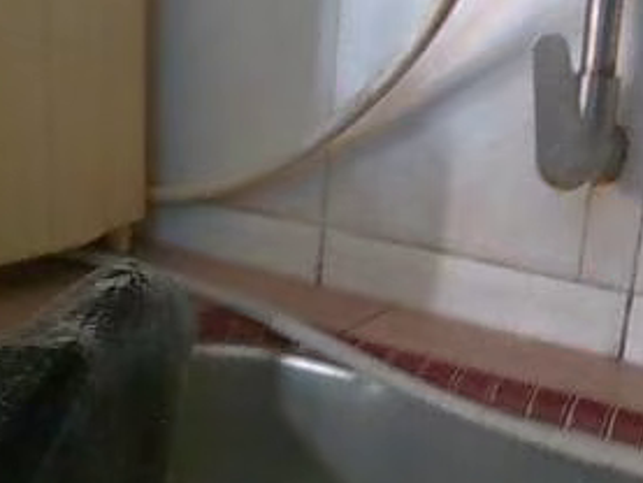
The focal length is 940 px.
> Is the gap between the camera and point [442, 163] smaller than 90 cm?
Yes.
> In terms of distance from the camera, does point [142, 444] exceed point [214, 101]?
No.
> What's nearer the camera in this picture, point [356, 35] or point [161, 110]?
point [356, 35]
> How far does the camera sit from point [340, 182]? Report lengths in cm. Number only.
54.8
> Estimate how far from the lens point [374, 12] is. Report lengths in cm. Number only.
51.9
